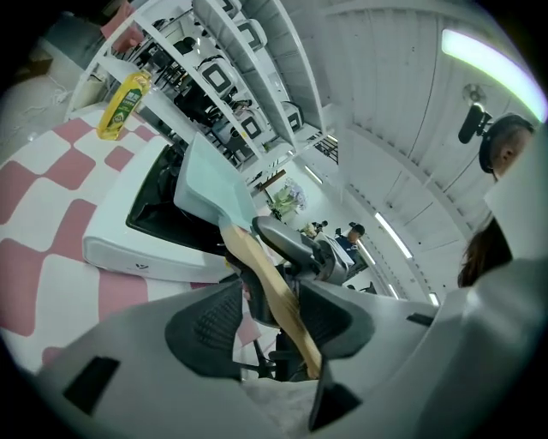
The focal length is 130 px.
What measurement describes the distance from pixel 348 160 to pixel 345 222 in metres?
2.209

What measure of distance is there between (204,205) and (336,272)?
0.189 meters

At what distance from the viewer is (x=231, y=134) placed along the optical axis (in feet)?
4.916

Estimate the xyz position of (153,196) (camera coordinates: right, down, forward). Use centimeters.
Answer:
(-16.2, -3.1, 13.6)

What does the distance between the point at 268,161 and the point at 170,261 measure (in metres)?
1.983

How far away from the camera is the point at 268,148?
161.2 cm

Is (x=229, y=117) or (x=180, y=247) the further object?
(x=229, y=117)

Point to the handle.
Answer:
(265, 282)

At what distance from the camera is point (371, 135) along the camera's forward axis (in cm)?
172.8

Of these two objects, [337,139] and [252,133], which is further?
[337,139]

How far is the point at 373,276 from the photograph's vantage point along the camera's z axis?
3.960 metres

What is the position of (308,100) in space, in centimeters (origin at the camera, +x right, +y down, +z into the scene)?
(39.7, -133.6, 112.2)

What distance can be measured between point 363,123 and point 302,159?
3908mm

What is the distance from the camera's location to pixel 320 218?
472.7 cm

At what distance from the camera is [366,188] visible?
289.3 centimetres

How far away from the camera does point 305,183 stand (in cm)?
527.6

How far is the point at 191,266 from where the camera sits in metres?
0.139

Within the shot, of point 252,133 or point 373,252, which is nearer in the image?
point 252,133
